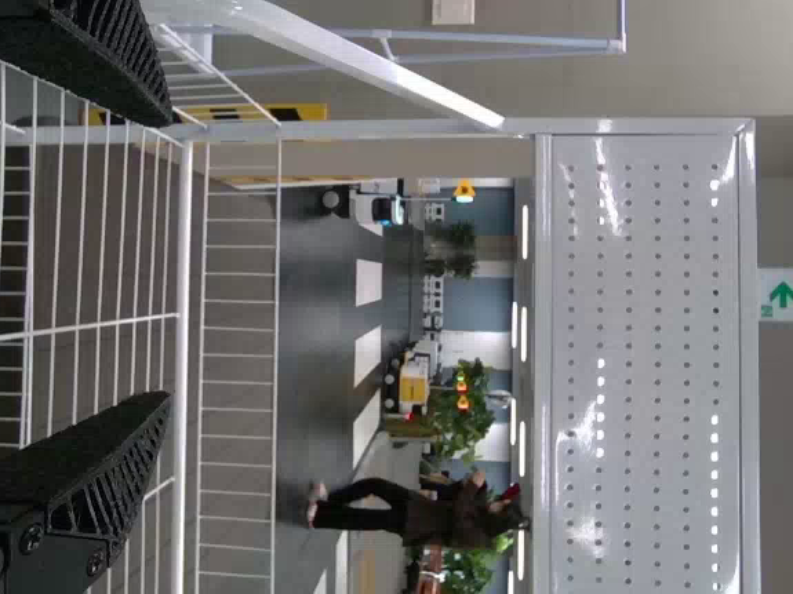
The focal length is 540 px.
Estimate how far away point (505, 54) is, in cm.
136.6
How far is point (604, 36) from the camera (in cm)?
147.3
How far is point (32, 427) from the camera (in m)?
0.575
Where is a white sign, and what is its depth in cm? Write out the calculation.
Location: (786, 287)
Opposite edges: (787, 268), (787, 321)
Size in the image = 321 - 268 = 53 px
Physical size ≈ 22.5 cm
Distance from the camera = focal length * physical size / size in the image = 540 * 22.5 / 53 = 229.2 cm
